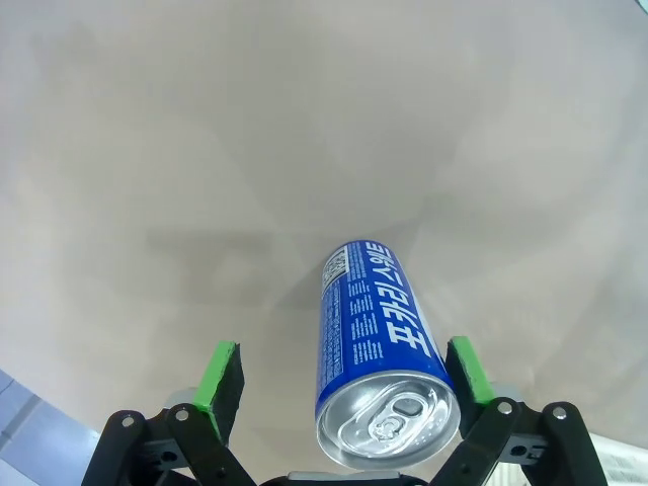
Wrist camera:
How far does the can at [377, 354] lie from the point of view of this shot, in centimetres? around 11.9 centimeters
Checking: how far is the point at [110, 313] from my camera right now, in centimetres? around 25.4 centimeters
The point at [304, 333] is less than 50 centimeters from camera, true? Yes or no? yes
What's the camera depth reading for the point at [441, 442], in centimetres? around 11.9 centimeters
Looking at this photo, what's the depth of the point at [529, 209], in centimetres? around 22.1 centimeters
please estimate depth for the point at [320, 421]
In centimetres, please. around 11.8 centimeters
